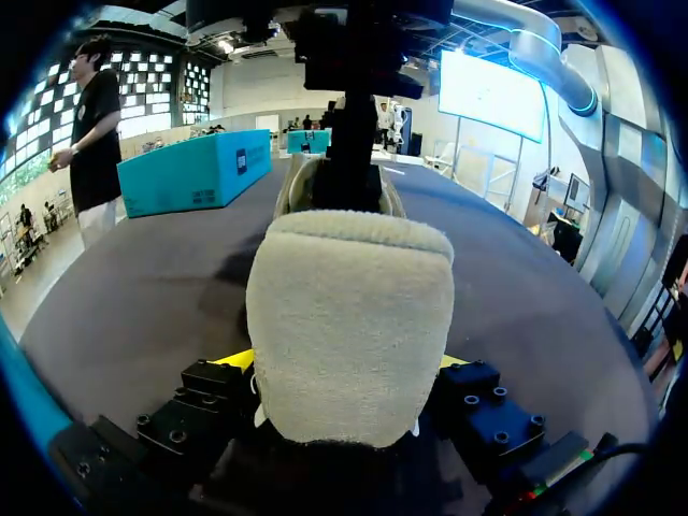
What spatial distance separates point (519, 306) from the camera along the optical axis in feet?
0.61

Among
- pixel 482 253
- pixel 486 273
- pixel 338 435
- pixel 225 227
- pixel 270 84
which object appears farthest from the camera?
pixel 270 84

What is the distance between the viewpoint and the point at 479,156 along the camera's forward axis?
2715 millimetres

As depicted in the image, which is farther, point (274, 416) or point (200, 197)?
point (200, 197)

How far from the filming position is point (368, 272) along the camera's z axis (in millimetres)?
57

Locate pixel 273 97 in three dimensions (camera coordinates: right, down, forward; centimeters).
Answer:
(-187.4, -452.9, 478.6)

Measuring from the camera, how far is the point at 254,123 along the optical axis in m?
4.86

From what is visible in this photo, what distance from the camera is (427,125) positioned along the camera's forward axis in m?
3.85

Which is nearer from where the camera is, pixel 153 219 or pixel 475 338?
pixel 475 338

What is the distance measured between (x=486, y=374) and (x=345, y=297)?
60 millimetres

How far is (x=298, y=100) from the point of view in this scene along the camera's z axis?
4937 millimetres

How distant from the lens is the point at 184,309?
165 millimetres

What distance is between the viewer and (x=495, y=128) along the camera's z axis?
2304 millimetres

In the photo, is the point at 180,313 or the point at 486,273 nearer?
the point at 180,313

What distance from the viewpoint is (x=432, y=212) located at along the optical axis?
1.300 feet

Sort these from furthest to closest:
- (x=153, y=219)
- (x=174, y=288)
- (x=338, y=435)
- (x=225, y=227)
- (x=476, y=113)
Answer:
1. (x=476, y=113)
2. (x=153, y=219)
3. (x=225, y=227)
4. (x=174, y=288)
5. (x=338, y=435)

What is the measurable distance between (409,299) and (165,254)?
1.025 feet

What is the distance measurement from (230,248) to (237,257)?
2.5 cm

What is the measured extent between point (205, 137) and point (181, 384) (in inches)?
14.70

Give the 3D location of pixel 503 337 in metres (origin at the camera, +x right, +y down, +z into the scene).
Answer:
(0.141, 0.064, 0.155)

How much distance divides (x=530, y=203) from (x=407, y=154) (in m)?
2.40

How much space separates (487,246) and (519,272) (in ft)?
0.23

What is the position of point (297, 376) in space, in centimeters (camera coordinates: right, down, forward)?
(-1.3, 3.2, 5.7)
